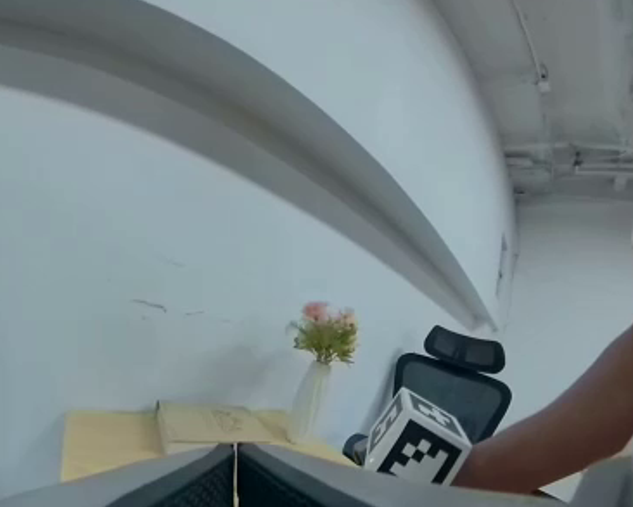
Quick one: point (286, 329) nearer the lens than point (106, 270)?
No.
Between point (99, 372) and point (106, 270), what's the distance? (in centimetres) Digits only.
21.7
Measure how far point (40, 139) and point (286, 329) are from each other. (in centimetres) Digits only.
73.8
